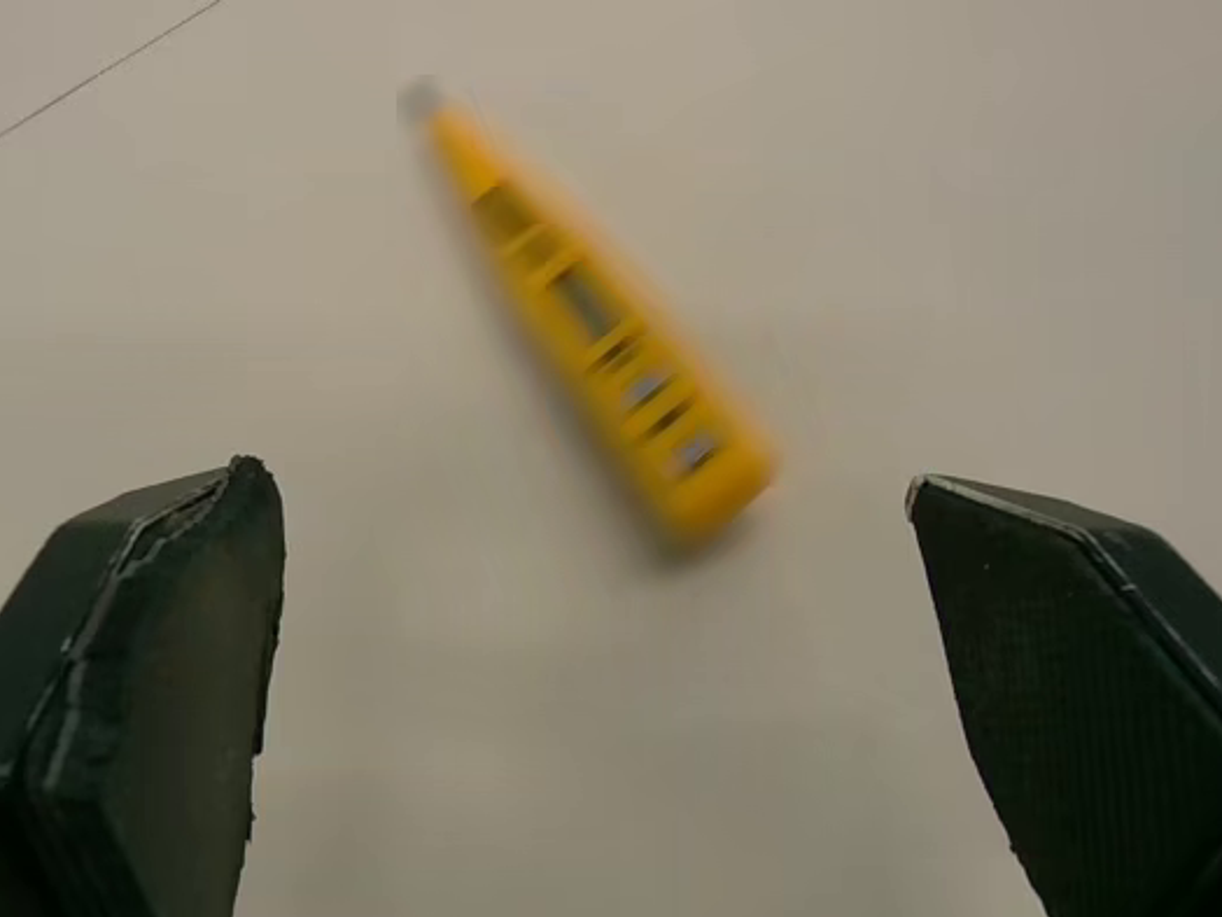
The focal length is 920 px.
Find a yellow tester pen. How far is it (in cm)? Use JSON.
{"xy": [693, 456], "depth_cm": 15.1}
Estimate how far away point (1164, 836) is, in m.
0.062
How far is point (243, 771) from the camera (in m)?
0.081
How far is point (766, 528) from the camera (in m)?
0.145
